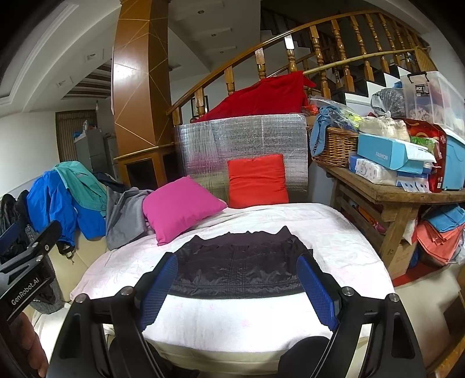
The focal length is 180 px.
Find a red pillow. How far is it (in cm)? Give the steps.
Location: (257, 180)
Edge pixels: (229, 184), (285, 178)
Size in pixels = sqrt((285 - 229)^2 + (184 - 178)^2) = 56 px
Actual size ≈ 39.2 cm
Depth = focal length * actual size / size in pixels = 180 * 39.2 / 56 = 126.0 cm
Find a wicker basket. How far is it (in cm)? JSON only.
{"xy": [341, 142], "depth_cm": 77.0}
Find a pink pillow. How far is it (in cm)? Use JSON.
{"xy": [178, 205], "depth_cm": 87.7}
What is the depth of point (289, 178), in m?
1.31
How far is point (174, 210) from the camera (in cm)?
85.7
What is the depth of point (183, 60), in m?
2.71
